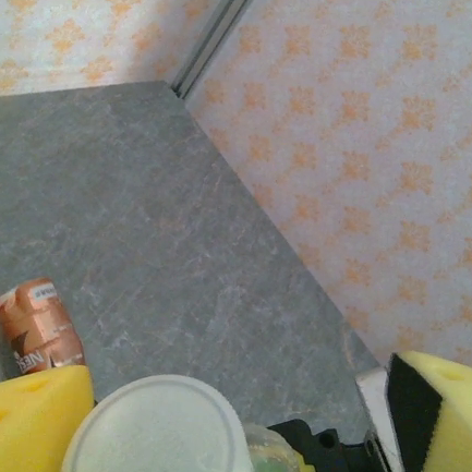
How far does the white cap at pixel (159, 433) sit from the gripper fingertips (m)?
0.020 metres
